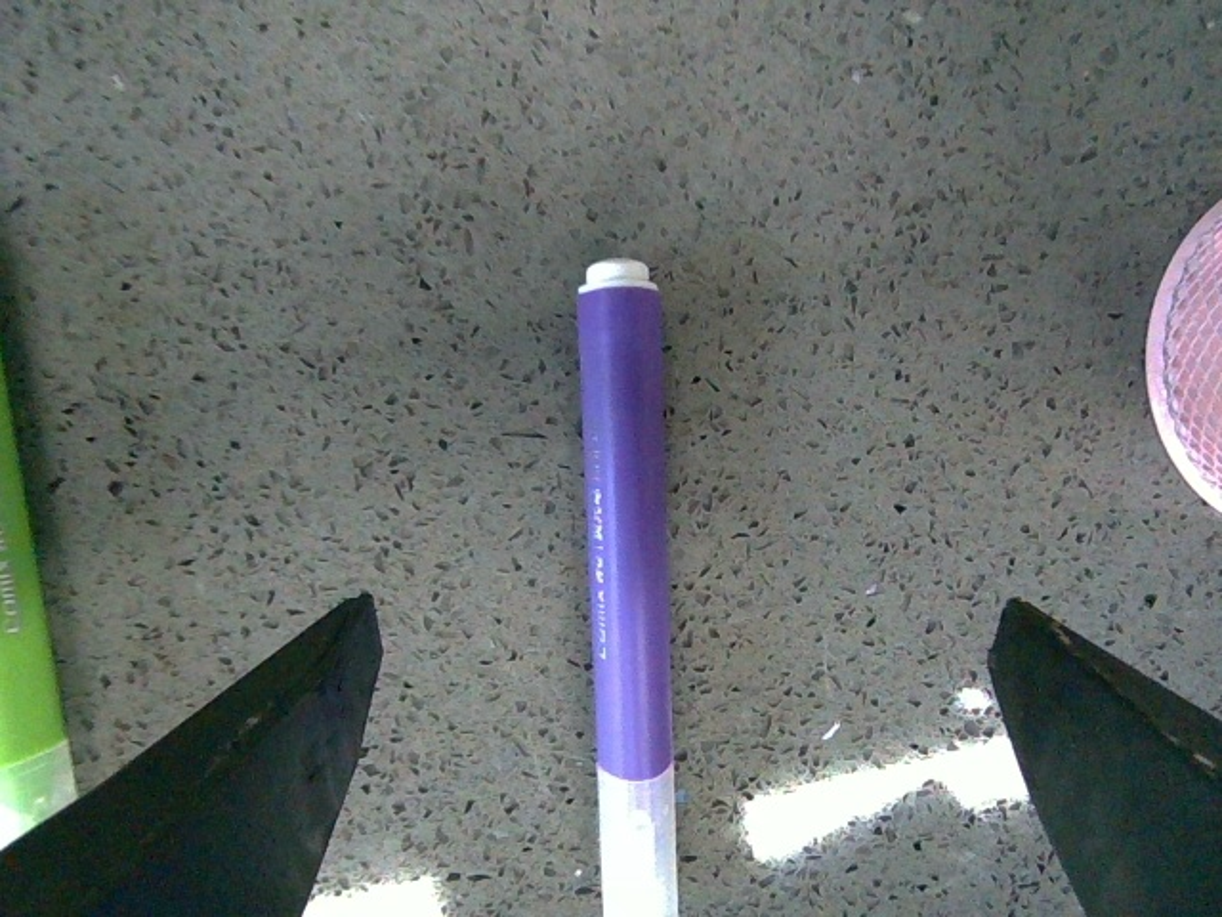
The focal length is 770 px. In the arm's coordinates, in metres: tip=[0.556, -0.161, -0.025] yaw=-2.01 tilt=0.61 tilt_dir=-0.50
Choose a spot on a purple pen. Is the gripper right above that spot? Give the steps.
Purple pen: at (629, 554)
Going straight down, the gripper lands at: (642, 599)
Offset right in the image ≈ -0.002 m
Offset up in the image ≈ 0.009 m
Image right, in the arm's axes = (cos(yaw), sin(yaw)) = (cos(-2.01), sin(-2.01)) = (-0.425, -0.905)
Image up, in the arm's axes = (-sin(yaw), cos(yaw)) = (0.905, -0.425)
Move = offset right · image right + offset up · image up = -0.002 · (-0.425, -0.905) + 0.009 · (0.905, -0.425) = (0.009, -0.002) m
Goal = tip + move = (0.556, -0.161) + (0.009, -0.002) = (0.565, -0.163) m
Length of the move = √(0.009² + (-0.002)²) = 0.009 m
Lined up (within 0.02 m)? 0.009 < 0.02, so yes
